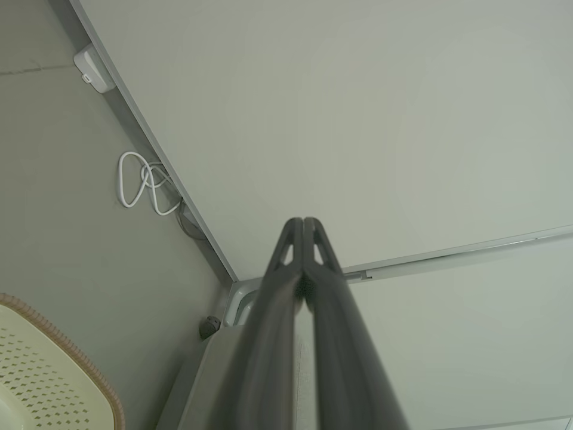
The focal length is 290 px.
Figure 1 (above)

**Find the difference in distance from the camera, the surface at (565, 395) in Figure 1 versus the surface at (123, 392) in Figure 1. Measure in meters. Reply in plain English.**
My estimate is 0.517 m.

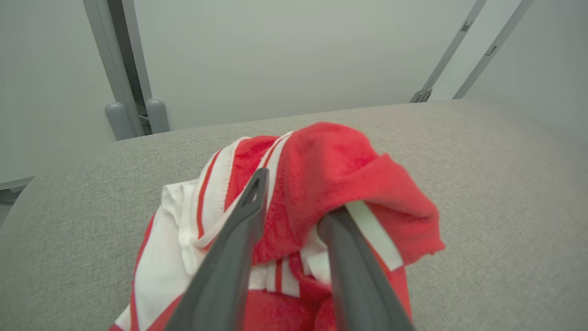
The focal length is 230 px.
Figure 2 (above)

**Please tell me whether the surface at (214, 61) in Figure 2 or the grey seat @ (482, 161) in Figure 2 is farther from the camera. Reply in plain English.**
The surface at (214, 61) in Figure 2, I'd say.

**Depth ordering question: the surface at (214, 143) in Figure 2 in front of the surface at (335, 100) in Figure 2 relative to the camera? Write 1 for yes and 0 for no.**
1

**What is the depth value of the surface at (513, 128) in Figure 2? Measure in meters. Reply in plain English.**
Estimated at 0.493 m.

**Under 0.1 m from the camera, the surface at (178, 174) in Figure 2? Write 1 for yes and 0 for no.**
0

